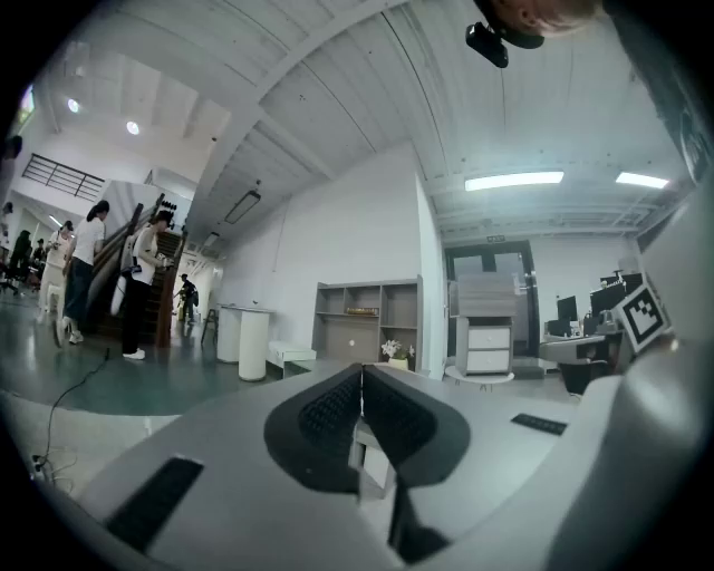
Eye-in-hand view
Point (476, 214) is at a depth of 2.26 metres.
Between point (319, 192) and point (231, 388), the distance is 2.41 metres.
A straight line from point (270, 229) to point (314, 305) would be 1.80 metres long.
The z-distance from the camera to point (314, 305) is 1.64 metres.
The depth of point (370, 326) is 1.25 metres.
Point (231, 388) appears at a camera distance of 1.16 metres.
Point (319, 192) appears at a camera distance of 2.03 metres.
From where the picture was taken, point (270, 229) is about 2.57 metres away.
